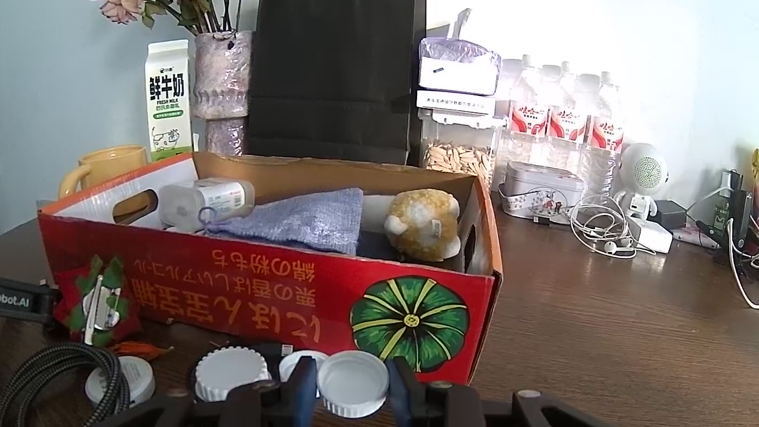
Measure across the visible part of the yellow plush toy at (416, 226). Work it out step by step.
Physical span ≈ 5.5 cm
Endpoints: (383, 226), (457, 226)
Apparent span = 457 - 383 = 74 px
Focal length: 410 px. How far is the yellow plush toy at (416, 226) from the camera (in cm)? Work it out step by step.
Depth = focal length * physical span / apparent span = 410 * 5.5 / 74 = 30.5 cm
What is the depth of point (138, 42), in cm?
71.6
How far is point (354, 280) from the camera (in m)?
0.196
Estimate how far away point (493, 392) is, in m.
0.211
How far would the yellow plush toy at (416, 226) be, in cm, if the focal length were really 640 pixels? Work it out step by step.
Depth = focal length * physical span / apparent span = 640 * 5.5 / 74 = 47.6 cm
